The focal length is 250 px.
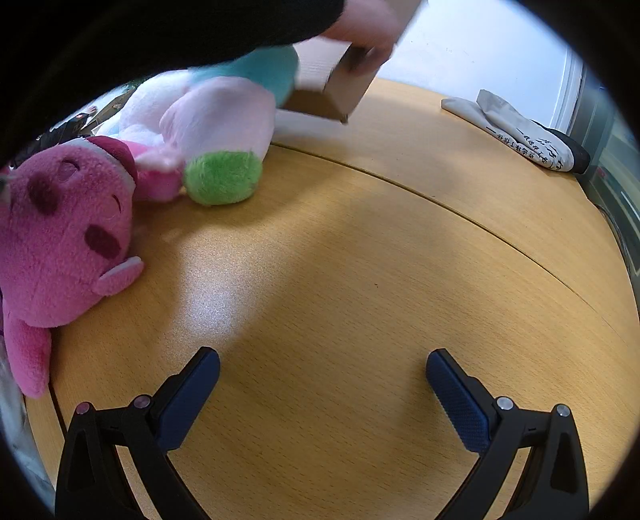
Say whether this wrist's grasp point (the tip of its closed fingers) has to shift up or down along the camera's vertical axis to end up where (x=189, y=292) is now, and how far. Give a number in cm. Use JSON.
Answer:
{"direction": "up", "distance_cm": 2.7}

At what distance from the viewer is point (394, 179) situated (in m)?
0.214

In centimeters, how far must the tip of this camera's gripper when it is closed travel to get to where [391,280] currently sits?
5.7

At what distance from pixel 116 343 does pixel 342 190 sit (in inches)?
8.26

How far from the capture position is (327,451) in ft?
0.299

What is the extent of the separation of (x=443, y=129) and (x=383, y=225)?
1.018ft

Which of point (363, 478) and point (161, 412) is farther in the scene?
point (363, 478)

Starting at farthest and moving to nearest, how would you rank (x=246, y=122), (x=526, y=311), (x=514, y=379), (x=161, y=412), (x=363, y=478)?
(x=246, y=122) → (x=526, y=311) → (x=514, y=379) → (x=363, y=478) → (x=161, y=412)

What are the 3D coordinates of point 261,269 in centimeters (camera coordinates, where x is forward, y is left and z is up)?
(15.1, 3.7, 0.5)

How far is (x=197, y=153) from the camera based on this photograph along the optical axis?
0.147 meters

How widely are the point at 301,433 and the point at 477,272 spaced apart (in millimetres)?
150

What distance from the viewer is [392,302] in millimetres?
137

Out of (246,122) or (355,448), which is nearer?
(355,448)

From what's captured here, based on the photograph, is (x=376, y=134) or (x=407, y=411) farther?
(x=376, y=134)

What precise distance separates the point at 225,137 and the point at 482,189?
0.256m

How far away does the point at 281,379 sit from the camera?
0.367 feet

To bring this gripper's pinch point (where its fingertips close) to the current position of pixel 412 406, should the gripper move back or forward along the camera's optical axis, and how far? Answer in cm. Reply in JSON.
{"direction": "back", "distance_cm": 2.7}

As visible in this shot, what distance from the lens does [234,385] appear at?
4.29 inches

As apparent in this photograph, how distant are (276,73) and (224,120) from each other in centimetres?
7.8

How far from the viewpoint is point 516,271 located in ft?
0.496

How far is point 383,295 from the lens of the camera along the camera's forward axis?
14.0cm

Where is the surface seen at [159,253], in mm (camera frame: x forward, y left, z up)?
(160, 125, 18)

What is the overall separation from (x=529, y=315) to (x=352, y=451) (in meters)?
0.149

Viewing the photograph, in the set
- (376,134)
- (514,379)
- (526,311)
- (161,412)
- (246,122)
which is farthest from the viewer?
(376,134)

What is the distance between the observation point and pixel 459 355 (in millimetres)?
116

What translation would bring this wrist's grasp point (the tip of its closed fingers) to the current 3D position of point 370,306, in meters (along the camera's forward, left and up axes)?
(0.007, -0.026, 0.020)

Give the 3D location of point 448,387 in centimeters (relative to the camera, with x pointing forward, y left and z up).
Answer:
(8.5, -5.3, -4.6)
